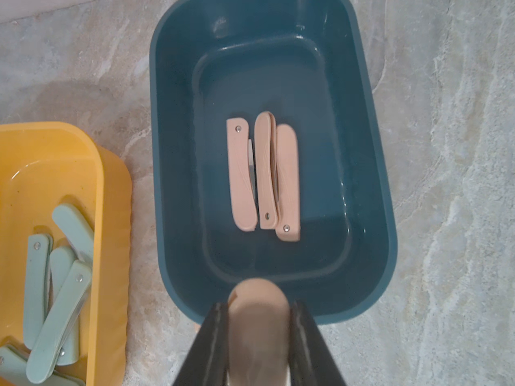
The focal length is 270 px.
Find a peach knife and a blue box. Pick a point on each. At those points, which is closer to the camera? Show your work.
Peach knife: at (260, 338), depth: about 8.0 cm
Blue box: at (380, 194), depth: about 18.7 cm
Compare the depths: 8.0 < 18.7
Closer: peach knife
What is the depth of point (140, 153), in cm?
28.4
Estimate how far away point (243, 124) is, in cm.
26.2
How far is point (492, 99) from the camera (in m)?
0.249
